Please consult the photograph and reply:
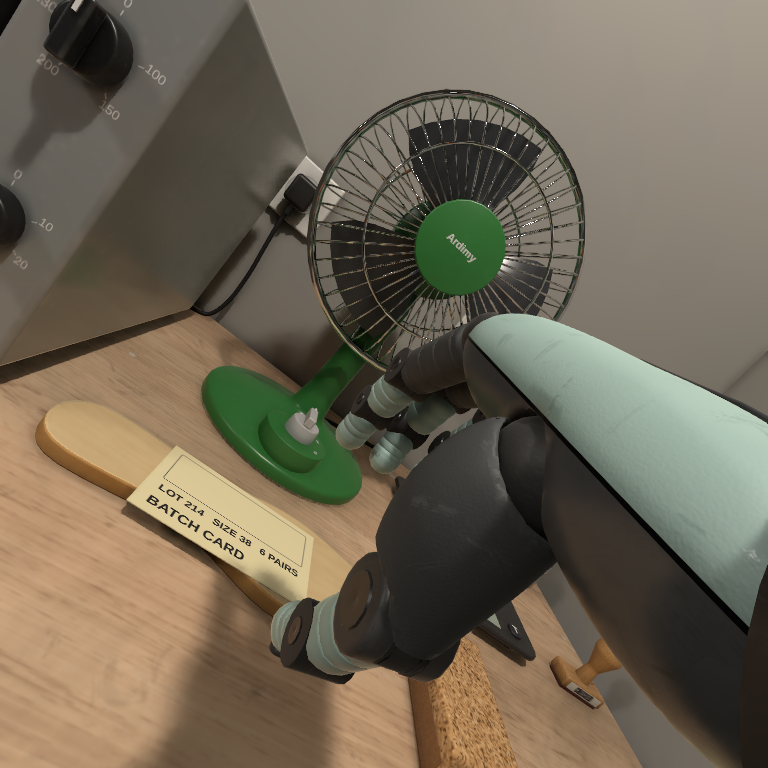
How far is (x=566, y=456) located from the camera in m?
0.066

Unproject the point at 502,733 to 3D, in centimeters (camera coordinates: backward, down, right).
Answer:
(-29.4, 23.2, 7.9)

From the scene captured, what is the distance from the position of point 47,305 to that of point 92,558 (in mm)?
143

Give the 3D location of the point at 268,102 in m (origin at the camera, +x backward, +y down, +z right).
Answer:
(-0.320, -0.203, -0.083)

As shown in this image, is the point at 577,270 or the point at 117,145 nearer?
the point at 117,145

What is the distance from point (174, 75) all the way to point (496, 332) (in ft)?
0.724

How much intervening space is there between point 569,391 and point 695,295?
0.793 m

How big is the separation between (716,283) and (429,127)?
57.1cm

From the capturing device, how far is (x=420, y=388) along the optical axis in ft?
0.516

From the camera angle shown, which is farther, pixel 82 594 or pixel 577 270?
pixel 577 270

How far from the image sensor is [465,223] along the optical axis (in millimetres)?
375

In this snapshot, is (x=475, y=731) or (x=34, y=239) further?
(x=475, y=731)

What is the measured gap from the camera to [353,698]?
0.883 ft

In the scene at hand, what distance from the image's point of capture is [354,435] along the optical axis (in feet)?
0.607

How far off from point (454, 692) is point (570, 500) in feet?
0.978

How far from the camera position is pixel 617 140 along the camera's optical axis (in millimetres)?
633

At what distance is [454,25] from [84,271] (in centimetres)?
57.9

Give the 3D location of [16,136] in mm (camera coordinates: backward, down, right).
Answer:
(-220, -123, -182)

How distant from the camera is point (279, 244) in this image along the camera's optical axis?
25.07 inches

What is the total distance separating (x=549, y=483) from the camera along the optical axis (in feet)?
0.222

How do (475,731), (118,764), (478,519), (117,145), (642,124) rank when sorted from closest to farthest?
(478,519)
(118,764)
(117,145)
(475,731)
(642,124)

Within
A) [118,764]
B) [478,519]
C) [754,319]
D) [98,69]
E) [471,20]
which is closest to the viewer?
[478,519]

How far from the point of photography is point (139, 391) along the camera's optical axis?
0.370 m
